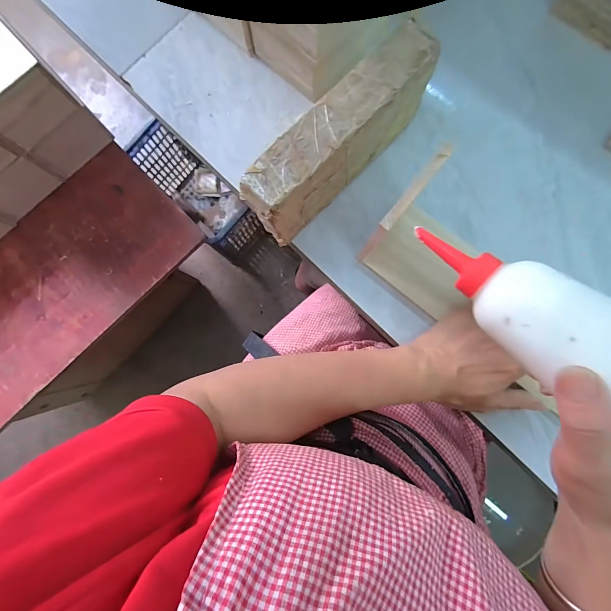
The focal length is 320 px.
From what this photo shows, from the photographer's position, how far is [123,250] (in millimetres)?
620

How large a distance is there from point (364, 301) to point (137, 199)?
512mm

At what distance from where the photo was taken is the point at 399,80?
0.272m

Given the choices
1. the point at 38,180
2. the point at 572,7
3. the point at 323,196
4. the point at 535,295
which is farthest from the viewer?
the point at 38,180

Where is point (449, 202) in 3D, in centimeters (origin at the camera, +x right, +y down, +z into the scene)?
(16.5, -11.8, 36.9)

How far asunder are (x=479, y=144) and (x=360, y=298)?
0.229 meters

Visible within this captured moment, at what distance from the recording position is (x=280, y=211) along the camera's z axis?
0.277 meters

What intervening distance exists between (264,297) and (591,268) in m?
0.830

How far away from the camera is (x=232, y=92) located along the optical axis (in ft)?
1.268

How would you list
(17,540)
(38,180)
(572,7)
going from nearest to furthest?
1. (17,540)
2. (572,7)
3. (38,180)

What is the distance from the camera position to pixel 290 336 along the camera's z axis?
0.445 m

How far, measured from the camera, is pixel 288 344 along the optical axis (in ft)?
1.418

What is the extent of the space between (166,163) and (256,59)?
700mm

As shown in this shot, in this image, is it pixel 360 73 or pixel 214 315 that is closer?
pixel 360 73

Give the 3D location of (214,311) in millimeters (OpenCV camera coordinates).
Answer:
(-301, 18, 1059)

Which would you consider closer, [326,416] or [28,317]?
[326,416]

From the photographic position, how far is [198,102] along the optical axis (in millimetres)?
383

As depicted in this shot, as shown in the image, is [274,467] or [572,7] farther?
[572,7]

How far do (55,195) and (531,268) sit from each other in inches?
31.16

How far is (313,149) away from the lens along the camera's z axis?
0.886ft

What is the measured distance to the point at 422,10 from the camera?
1.236 ft

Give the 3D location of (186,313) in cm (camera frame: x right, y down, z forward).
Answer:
(-37.7, 2.4, 101.7)

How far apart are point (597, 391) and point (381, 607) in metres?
0.144
